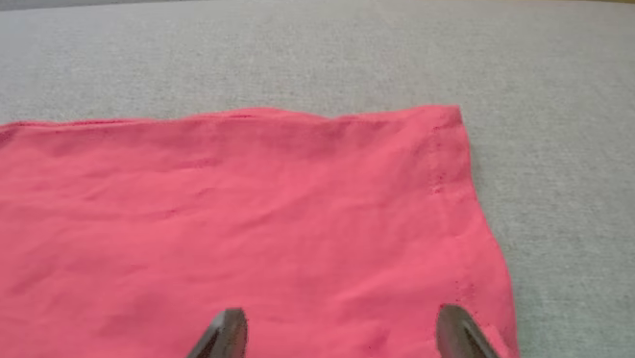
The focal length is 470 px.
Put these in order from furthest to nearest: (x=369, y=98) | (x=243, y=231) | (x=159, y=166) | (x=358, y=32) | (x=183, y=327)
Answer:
(x=358, y=32) > (x=369, y=98) > (x=159, y=166) > (x=243, y=231) > (x=183, y=327)

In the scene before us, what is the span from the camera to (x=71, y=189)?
0.646 feet

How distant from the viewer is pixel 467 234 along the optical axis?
0.18m

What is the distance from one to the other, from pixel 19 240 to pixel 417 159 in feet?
0.52

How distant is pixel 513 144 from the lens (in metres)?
0.23

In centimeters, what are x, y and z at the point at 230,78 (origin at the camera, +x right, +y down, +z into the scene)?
(-4.7, -5.4, 27.2)

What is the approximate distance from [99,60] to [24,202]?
13.1 cm

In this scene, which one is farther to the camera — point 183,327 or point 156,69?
point 156,69

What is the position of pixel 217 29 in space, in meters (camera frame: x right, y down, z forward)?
(-0.064, -0.095, 0.324)

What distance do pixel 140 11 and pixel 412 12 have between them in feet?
0.62

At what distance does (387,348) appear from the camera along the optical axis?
14.5cm

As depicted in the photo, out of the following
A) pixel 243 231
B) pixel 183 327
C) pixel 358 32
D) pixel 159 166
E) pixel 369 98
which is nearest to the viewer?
pixel 183 327

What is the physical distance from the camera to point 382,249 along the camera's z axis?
6.91 inches

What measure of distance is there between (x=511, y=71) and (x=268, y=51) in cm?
14.2

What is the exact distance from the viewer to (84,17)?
1.126 feet

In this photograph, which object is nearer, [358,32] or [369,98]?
[369,98]

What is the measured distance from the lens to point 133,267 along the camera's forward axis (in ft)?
0.55

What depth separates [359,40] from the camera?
1.011 ft

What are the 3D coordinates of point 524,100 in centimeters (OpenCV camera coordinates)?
(11.0, -4.1, 25.7)

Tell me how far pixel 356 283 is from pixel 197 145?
0.10 meters

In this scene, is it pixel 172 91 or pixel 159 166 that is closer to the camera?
pixel 159 166

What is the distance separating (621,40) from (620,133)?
11.6 centimetres

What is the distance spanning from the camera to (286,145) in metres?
0.22
